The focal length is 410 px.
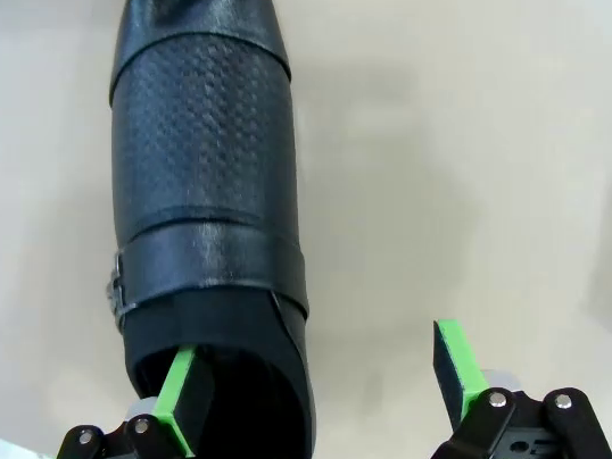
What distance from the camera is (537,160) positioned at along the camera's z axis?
21.0cm

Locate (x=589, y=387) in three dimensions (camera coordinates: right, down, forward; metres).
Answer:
(0.229, 0.130, 0.262)

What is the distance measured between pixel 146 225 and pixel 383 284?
139mm

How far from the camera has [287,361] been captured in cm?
12.5

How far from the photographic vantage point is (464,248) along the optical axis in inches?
8.76

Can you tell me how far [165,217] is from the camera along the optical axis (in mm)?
132

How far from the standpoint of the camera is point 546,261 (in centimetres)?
22.8

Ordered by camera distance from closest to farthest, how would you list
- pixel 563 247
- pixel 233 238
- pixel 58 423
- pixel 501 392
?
pixel 501 392
pixel 233 238
pixel 563 247
pixel 58 423

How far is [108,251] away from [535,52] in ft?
0.872

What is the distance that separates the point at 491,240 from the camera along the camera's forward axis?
0.222m

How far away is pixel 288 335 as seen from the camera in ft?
0.424

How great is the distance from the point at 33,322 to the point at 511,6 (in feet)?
1.142

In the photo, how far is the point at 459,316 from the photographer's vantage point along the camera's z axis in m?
0.234

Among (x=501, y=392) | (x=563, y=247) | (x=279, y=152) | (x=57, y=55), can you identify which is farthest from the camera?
(x=563, y=247)

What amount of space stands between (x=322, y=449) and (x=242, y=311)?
18.7cm

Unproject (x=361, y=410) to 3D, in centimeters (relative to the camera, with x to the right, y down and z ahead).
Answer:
(3.6, 11.8, 25.1)

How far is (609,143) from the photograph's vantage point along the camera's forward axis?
0.208 m

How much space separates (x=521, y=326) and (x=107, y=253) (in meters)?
0.258

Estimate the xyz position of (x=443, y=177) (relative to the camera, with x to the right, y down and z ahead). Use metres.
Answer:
(0.073, -0.027, 0.211)

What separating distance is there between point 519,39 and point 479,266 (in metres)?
0.133

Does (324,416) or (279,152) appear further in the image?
(324,416)

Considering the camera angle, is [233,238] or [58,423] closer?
[233,238]
